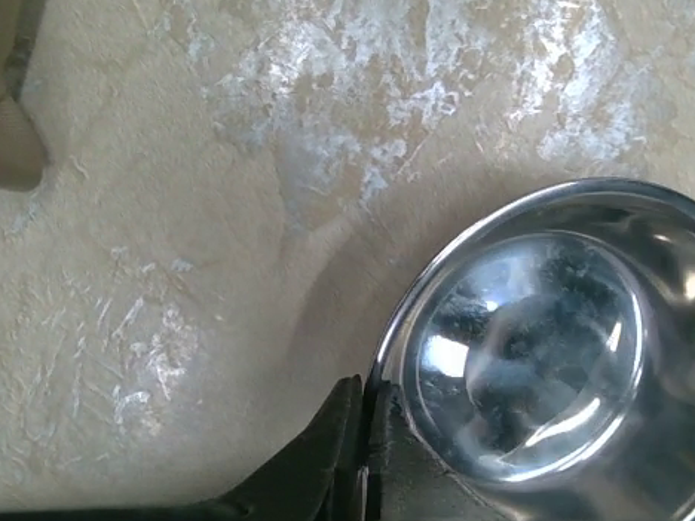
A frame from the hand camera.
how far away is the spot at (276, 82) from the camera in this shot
Approx. 15.4 centimetres.
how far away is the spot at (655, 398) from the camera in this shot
Approx. 17.1 centimetres.
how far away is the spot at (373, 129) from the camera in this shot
Approx. 15.9 centimetres.
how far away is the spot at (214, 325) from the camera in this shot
Approx. 16.5 centimetres.
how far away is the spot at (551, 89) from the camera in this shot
Approx. 16.2 centimetres.
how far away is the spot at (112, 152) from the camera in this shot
Approx. 15.3 centimetres.
